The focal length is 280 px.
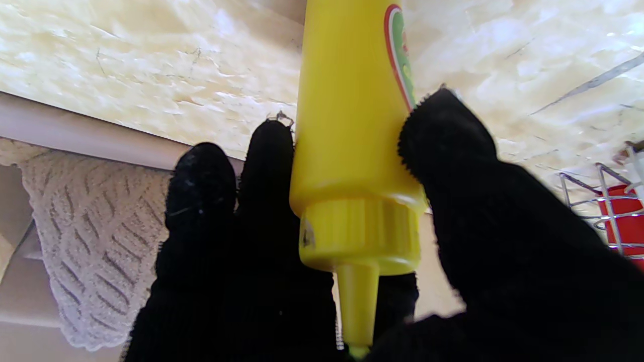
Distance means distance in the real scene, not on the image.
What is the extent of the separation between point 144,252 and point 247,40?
0.21 meters

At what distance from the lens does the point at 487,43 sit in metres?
0.15

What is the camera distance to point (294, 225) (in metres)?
0.10

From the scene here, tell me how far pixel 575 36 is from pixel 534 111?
0.209 ft

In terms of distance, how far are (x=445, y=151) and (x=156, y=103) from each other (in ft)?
0.90

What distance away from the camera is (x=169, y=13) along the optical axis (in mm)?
170

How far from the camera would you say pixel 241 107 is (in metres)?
0.25

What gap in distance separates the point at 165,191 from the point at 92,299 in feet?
0.37

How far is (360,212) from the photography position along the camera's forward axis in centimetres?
7.9

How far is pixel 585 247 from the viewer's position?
0.05 metres

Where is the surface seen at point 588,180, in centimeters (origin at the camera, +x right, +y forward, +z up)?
(27.8, 26.9, -0.1)

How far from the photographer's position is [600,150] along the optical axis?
22.4 centimetres

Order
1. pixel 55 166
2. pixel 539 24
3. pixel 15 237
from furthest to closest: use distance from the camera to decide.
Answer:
pixel 55 166
pixel 15 237
pixel 539 24

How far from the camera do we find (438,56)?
6.59 inches

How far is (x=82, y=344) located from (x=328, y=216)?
0.25 meters

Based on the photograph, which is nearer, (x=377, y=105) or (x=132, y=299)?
(x=377, y=105)

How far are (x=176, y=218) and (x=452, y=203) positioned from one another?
0.08 m

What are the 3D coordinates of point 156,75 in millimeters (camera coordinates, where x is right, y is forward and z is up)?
(-125, 225, 86)

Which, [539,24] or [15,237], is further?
[15,237]

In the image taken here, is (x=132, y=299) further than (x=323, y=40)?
Yes

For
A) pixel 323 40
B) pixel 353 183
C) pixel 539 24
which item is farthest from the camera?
pixel 539 24

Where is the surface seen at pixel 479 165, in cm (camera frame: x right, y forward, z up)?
(3.9, 6.2, 0.3)

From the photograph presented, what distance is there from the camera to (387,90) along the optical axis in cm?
9.1
